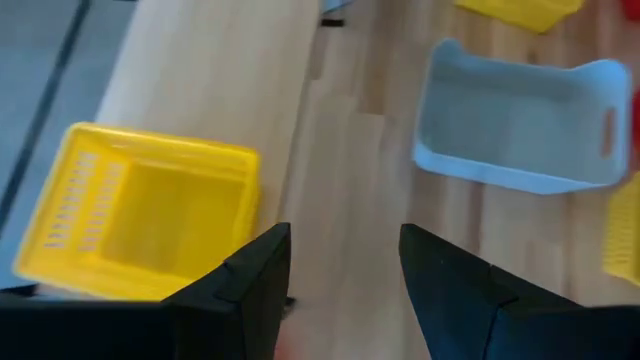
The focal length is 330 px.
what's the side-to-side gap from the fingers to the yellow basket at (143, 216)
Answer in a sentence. The left/right gap between the gripper fingers and the yellow basket at (143, 216) measures 163 mm left.
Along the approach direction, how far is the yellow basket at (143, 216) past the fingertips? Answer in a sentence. The axial distance from the jaws to the yellow basket at (143, 216) is 152 mm.
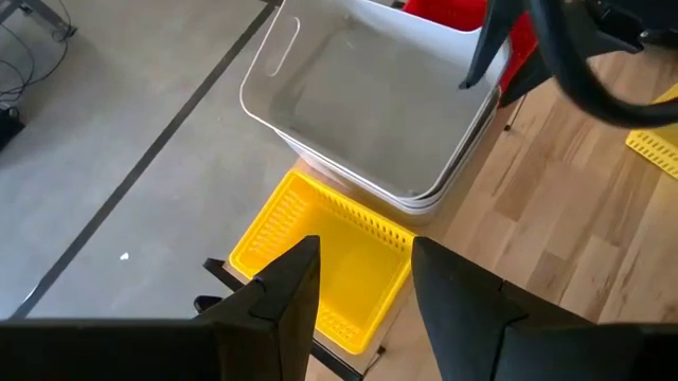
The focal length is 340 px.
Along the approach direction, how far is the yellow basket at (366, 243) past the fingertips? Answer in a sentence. The axial distance from the jaws to the yellow basket at (366, 243) is 236 mm.
